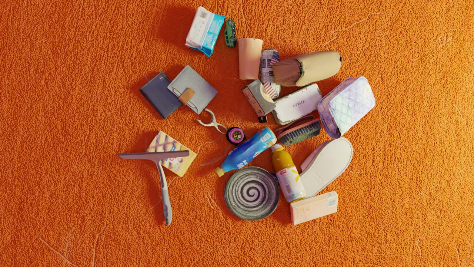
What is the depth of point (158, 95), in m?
1.06
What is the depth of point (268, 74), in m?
1.07
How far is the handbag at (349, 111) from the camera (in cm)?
109.4
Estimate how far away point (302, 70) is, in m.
1.00
